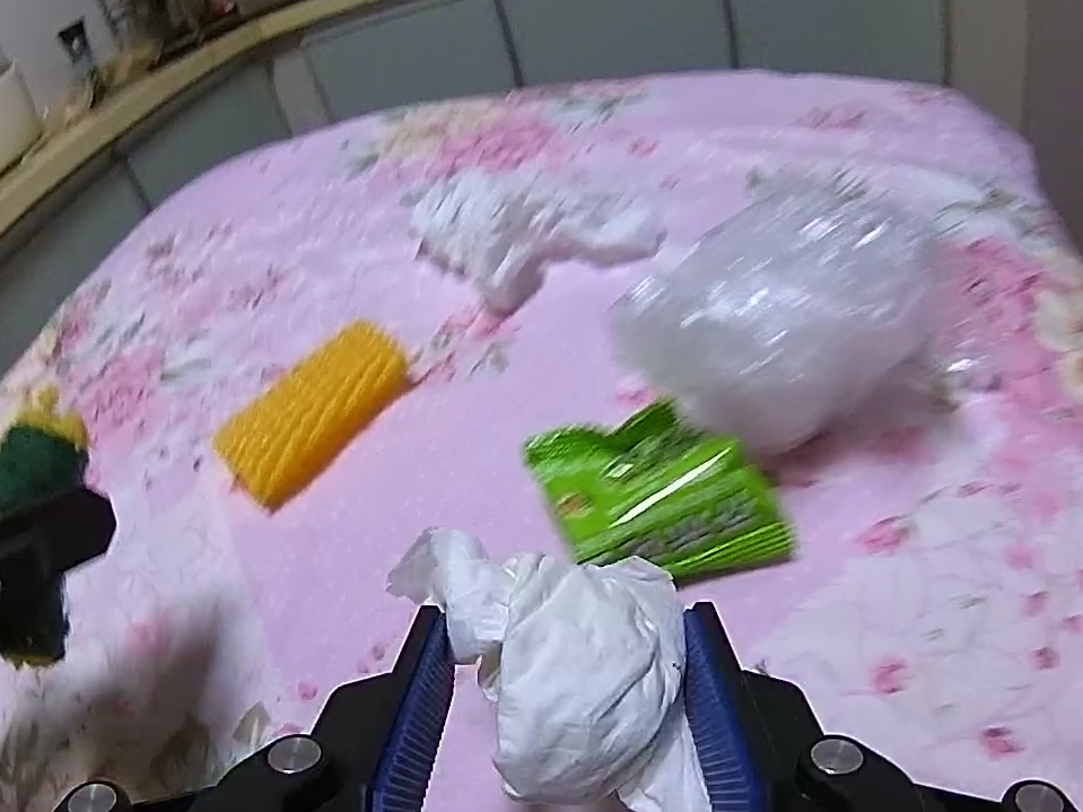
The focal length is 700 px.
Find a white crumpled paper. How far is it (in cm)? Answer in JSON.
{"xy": [523, 230], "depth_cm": 28.2}
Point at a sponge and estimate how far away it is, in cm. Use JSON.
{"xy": [26, 462], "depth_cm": 13.3}
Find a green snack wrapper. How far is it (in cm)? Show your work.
Position in the image: (658, 501)
Edge pixels: (556, 526), (760, 469)
Span in the image = √((760 - 556)² + (526 - 469)²) = 212 px
Real span ≈ 5.4 cm
Depth = focal length · real span / span in the image = 700 · 5.4 / 212 = 17.8 cm
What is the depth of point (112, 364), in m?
0.344
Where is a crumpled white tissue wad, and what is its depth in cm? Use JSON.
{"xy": [591, 682], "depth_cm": 10.0}
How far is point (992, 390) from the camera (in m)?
0.193
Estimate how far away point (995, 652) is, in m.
0.139
